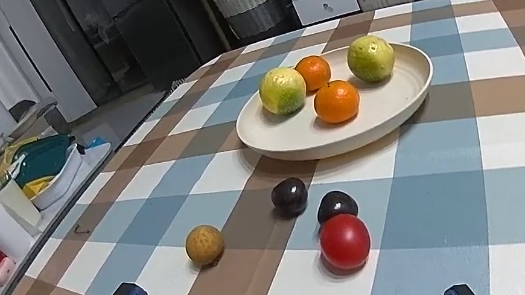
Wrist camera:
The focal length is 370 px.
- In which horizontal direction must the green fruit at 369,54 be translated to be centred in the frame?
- left
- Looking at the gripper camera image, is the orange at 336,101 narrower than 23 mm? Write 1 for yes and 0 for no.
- 0
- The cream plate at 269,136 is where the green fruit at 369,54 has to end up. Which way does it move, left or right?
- left
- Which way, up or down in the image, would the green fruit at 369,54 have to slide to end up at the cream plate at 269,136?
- down
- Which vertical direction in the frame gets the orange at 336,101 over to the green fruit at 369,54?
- up
